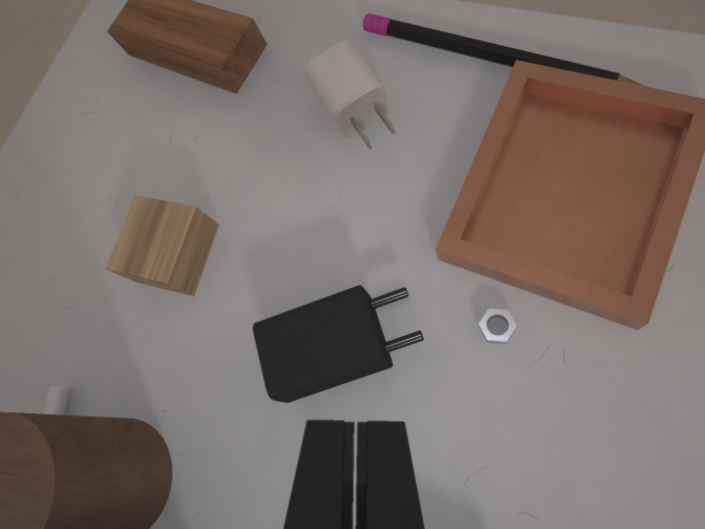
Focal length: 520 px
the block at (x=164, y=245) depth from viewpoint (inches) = 9
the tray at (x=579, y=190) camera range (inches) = 9
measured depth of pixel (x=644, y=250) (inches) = 8
